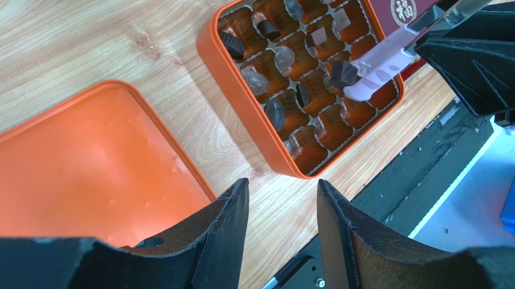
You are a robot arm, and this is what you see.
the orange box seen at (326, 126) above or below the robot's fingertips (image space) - Above
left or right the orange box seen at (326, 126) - Right
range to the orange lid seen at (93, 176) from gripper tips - 20.1 cm
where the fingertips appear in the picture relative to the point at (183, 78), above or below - Below
